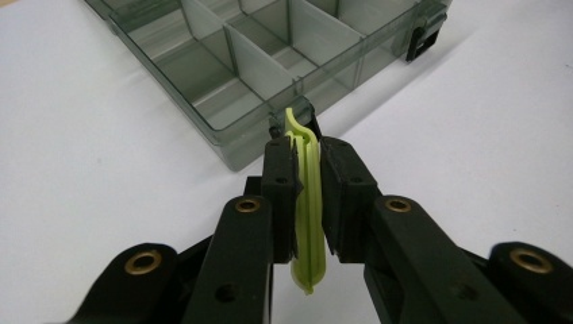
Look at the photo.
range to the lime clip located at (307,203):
3.7in
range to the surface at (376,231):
2.8in
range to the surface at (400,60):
8.2in
